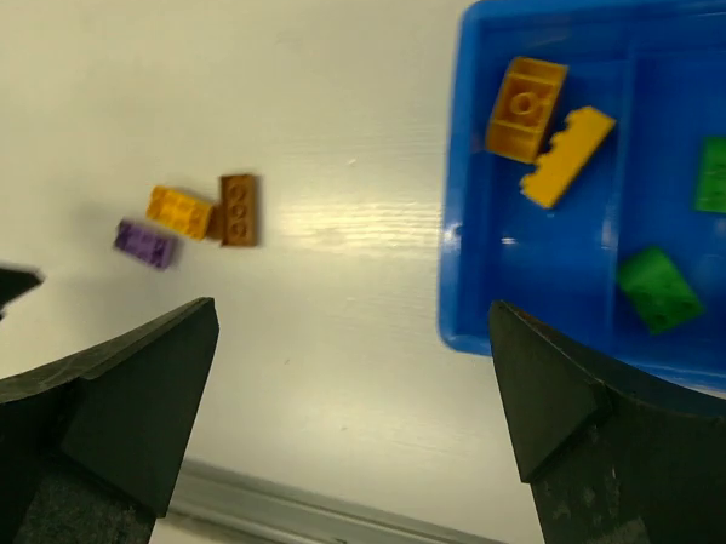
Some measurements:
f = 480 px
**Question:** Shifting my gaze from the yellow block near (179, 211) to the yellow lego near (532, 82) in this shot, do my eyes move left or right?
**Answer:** right

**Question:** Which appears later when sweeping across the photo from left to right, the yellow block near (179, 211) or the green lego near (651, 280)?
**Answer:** the green lego

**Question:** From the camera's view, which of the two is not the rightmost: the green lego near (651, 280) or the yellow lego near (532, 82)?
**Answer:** the yellow lego

